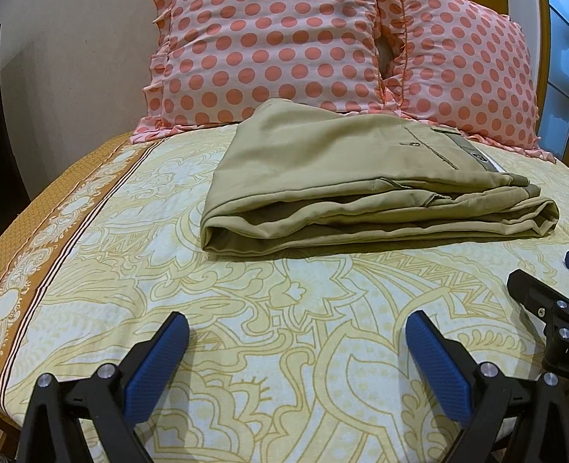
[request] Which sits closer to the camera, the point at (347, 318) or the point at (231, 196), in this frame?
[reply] The point at (347, 318), by the look of it.
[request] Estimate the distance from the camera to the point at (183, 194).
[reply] The camera is 8.9 inches from the point at (183, 194).
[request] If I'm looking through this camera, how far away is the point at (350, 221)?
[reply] 6.0 inches, roughly.
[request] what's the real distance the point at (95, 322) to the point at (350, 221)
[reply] It comes to 6.5 inches.
